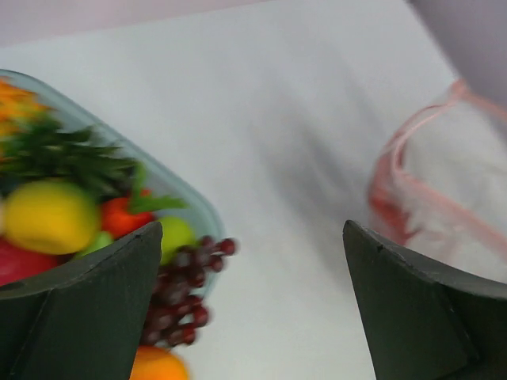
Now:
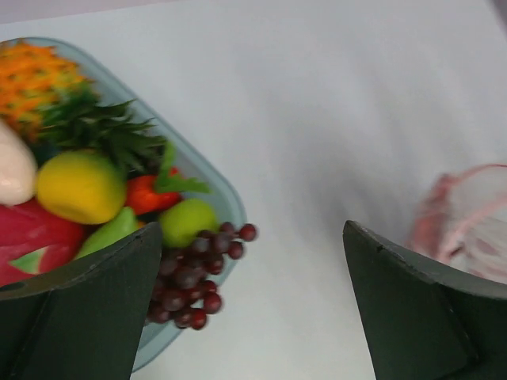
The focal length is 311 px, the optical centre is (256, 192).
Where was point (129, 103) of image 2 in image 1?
[92, 127]
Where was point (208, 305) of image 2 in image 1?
[197, 319]
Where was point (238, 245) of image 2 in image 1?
[218, 258]
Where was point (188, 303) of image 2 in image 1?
[176, 319]
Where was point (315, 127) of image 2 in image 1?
[278, 135]
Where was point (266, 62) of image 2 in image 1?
[224, 77]
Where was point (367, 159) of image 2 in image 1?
[331, 160]
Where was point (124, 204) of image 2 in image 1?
[99, 229]
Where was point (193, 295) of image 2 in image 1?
[181, 310]
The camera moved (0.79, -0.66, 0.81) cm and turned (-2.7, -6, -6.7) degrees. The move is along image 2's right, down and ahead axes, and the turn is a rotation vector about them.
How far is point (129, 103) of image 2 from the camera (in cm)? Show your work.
In image 1: (92, 127)
Lens distortion: small
Without the rotation = (92, 127) rotated by (2.7, 6, 6.7) degrees = (139, 99)
Parallax in x = 139 − 129 = 10 px
Pixels from centre = 139 − 256 = -117 px
Depth = (focal length × move right − pixels from centre × move ahead) / parallax = (311 × 0.79 − (-117) × 0.81) / 10 = (245.69 − (-94.77)) / 10 = 340.46 / 10 = 34.0 cm
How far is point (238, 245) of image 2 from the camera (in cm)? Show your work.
In image 1: (218, 258)
Lens distortion: small
Without the rotation = (218, 258) rotated by (2.7, 6, 6.7) degrees = (244, 239)
Parallax in x = 244 − 238 = 6 px, too small to triangulate
Depth by eye ≈ 32.8 cm
